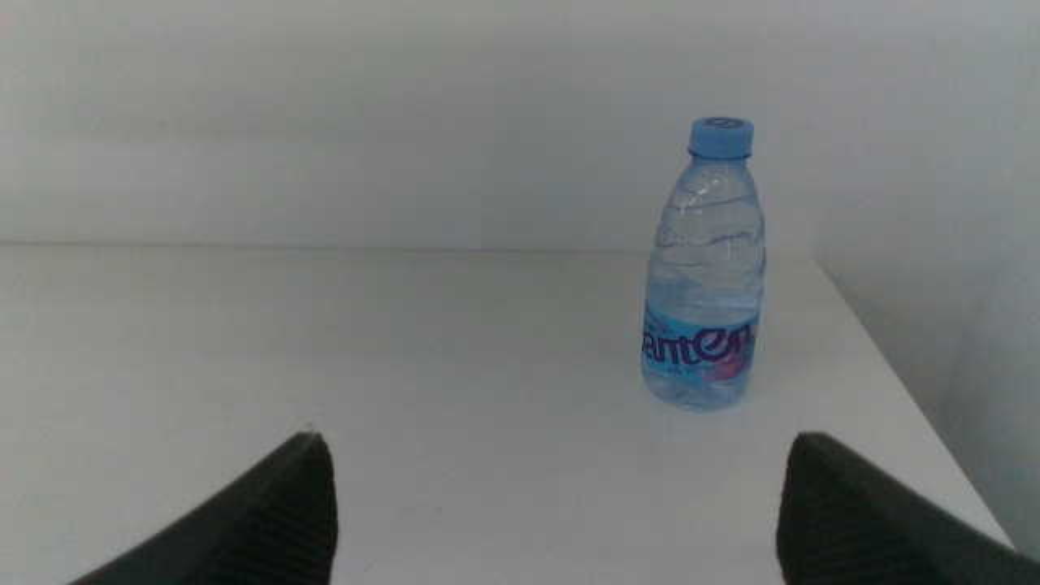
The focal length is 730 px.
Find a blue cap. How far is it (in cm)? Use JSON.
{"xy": [720, 135], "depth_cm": 37.8}
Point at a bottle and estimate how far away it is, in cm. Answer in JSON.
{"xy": [706, 268], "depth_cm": 40.4}
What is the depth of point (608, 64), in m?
0.57
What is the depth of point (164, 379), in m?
0.47
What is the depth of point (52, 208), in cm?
66.1
